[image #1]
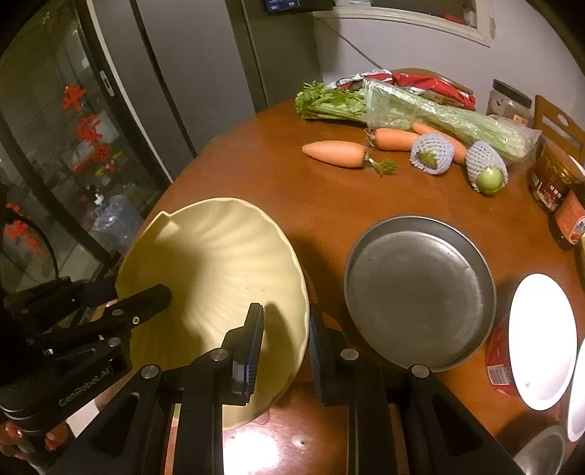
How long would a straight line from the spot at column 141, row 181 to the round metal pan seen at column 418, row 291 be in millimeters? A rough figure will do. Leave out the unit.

1836

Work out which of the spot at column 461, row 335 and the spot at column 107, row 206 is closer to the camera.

spot at column 461, row 335

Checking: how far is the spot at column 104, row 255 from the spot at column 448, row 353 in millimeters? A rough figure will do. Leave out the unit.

1773

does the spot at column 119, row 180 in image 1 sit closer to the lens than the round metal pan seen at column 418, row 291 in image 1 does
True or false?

false

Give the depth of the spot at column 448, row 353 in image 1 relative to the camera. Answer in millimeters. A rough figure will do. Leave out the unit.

132

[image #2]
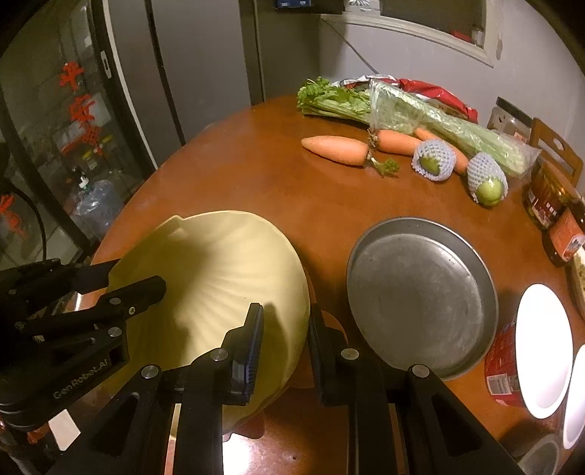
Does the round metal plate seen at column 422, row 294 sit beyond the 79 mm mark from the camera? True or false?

true

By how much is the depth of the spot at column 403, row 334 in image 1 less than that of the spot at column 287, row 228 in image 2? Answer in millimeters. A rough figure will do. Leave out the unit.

58

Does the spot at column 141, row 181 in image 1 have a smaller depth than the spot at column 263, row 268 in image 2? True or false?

false

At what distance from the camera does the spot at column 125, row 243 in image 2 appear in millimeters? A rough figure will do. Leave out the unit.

204

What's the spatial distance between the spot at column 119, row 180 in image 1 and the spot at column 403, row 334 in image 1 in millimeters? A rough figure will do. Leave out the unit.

1785

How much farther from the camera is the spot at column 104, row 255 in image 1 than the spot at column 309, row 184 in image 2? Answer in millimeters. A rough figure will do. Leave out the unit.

953

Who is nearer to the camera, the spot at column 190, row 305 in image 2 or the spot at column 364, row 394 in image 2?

spot at column 364, row 394 in image 2

